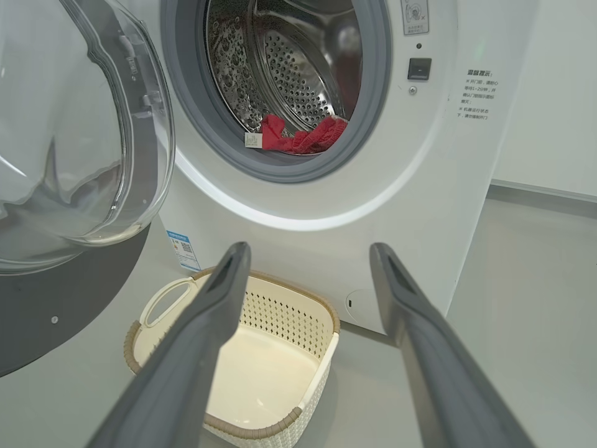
What's the length of the vector from pixel (239,346) to pixel (245,236) in millimeters? No need to be exact. Say it as you would aloud. -> Two hundred two millimetres.
Pixel (91,334) is how far from the camera in millimeters? No need to be exact. Say it as you would aloud. -> Five hundred seventy-three millimetres.
So how far is pixel (181,110) from pixel (487,360) in millimeters? No need to be exact. Say it as you would aloud. -> Six hundred forty millimetres.
